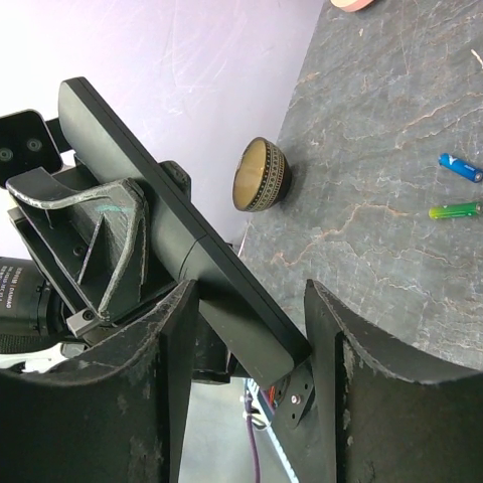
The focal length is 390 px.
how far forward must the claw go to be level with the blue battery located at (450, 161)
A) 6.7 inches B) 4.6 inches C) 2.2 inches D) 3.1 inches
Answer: A
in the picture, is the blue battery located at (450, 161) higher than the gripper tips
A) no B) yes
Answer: B
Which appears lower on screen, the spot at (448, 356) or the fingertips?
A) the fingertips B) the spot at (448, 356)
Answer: B
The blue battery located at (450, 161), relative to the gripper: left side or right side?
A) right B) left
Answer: A
